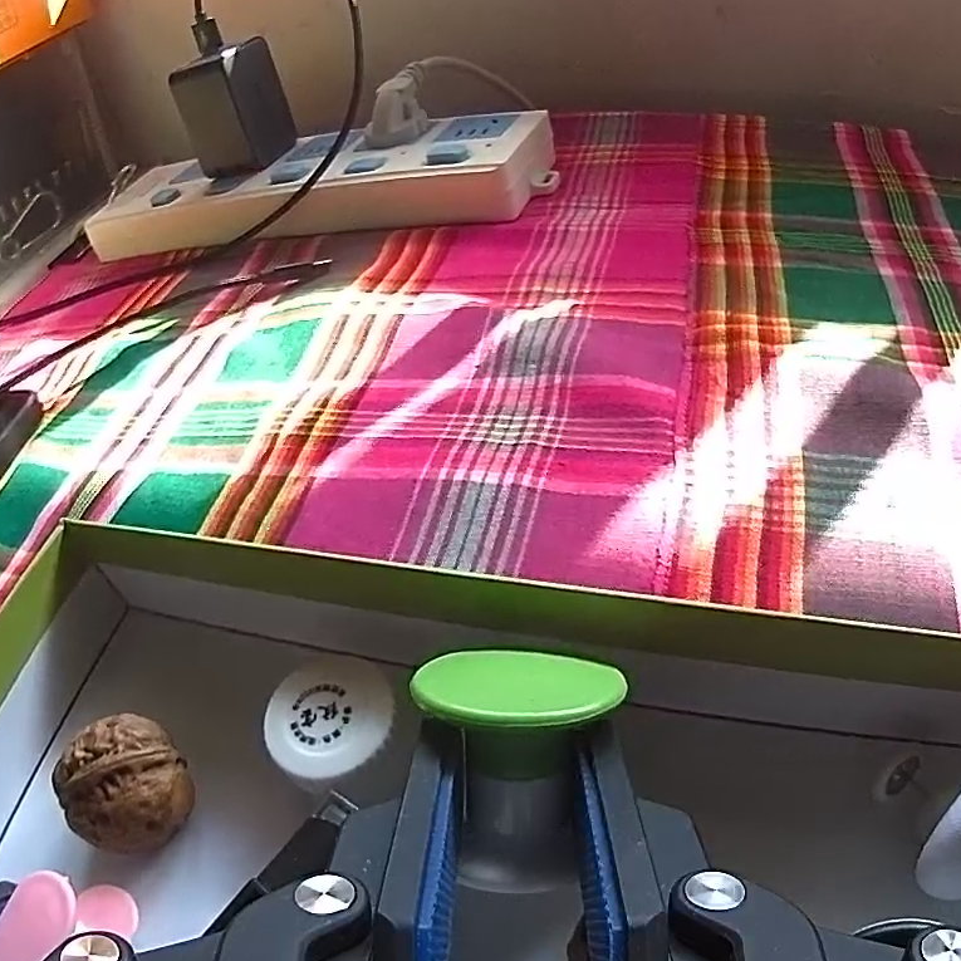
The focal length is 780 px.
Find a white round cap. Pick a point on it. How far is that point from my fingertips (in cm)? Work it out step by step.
Where the fingertips would meet: pixel (514, 763), depth ~ 12.9 cm
White round cap: pixel (328, 719), depth ~ 13.8 cm
Forward = object depth - fingertip depth = 13.8 - 12.9 = 0.9 cm
Right of the fingertips ~ -3.4 cm
Down from the fingertips ~ -0.5 cm
Total distance = sqrt(forward**2 + right**2 + down**2) = sqrt(0.9**2 + (-3.4)**2 + (-0.5)**2) = 3.6 cm
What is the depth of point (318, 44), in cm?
40.8
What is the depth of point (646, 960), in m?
0.071
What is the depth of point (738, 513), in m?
0.178
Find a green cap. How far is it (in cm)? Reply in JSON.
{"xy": [483, 685], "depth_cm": 11.4}
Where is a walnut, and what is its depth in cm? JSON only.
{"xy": [119, 775], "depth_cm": 13.3}
